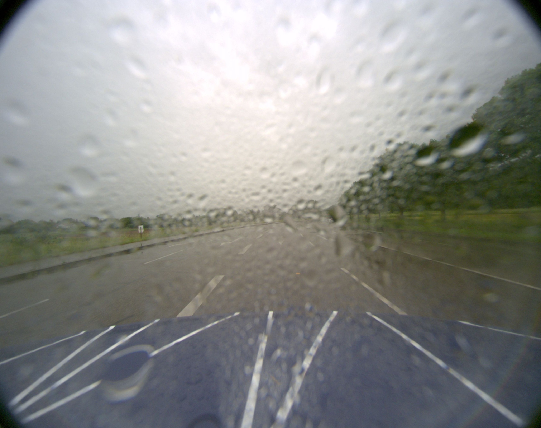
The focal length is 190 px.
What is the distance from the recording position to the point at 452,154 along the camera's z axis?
19.6 m

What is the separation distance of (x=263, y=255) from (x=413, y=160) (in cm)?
2559

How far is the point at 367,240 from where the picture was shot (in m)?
12.3

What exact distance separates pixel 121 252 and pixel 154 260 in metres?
3.18

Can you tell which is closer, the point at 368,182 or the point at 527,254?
the point at 527,254

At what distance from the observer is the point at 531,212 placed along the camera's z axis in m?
35.6

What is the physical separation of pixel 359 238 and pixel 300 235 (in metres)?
4.92

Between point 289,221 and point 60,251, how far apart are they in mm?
48628

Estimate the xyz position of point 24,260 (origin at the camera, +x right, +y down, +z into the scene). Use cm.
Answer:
(-1079, 195, 831)

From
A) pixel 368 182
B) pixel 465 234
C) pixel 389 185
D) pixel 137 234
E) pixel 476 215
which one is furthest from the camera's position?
pixel 476 215

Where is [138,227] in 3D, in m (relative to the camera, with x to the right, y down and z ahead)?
(-11.10, 0.90, 15.82)

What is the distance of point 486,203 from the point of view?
223 feet

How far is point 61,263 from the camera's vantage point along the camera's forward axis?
7.53 meters

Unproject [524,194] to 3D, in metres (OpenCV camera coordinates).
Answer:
(75.68, -6.40, 56.92)

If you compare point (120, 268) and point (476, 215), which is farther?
point (476, 215)

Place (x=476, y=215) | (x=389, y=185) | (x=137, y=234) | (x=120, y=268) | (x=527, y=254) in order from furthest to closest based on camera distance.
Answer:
(x=476, y=215), (x=389, y=185), (x=137, y=234), (x=527, y=254), (x=120, y=268)

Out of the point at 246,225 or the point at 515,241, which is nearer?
the point at 515,241

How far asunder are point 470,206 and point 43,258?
361ft

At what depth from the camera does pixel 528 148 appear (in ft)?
36.4

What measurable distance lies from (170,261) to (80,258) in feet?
20.2

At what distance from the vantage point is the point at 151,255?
9522 millimetres

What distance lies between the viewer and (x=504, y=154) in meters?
15.1

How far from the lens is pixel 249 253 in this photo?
8756mm
